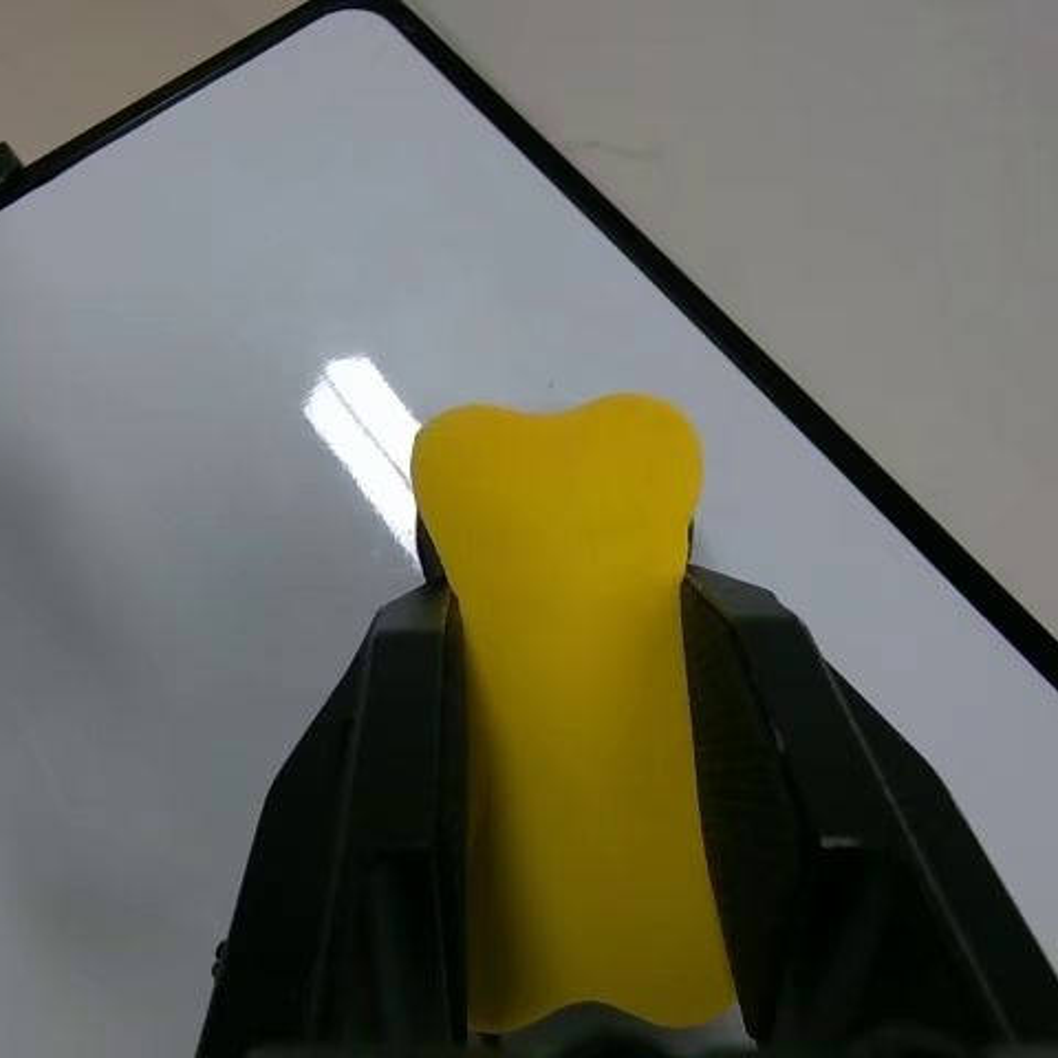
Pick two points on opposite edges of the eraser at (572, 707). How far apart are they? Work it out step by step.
True size ≈ 6.2 cm
Opposite edges: (554, 413), (590, 1000)
Apparent size = √((590 − 554)² + (1000 − 413)²) = 588 px
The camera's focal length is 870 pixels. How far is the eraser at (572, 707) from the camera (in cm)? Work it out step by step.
Depth = focal length × true size / apparent size = 870 × 6.2 / 588 = 9.2 cm
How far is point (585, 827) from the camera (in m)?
0.09
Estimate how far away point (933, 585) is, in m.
0.12
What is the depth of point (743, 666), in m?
0.07
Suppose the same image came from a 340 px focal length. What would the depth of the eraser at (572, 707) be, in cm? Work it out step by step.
Depth = focal length × true size / apparent size = 340 × 6.2 / 588 = 3.6 cm
